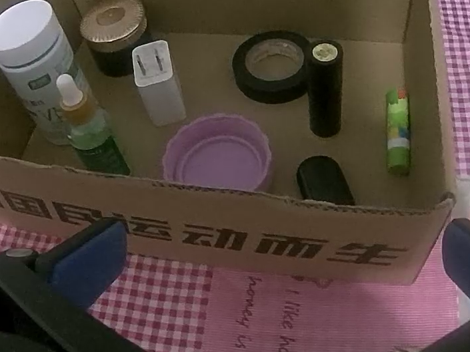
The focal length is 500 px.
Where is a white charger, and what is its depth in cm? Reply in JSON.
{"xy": [158, 83], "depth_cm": 32.1}
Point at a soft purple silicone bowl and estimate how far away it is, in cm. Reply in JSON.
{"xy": [218, 156], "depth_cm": 31.9}
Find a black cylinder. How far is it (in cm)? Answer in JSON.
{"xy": [325, 86], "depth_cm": 30.0}
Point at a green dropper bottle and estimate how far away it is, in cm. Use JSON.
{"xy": [90, 126], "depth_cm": 28.5}
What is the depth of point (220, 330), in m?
0.251
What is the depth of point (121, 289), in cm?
26.8
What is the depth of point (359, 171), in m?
0.311
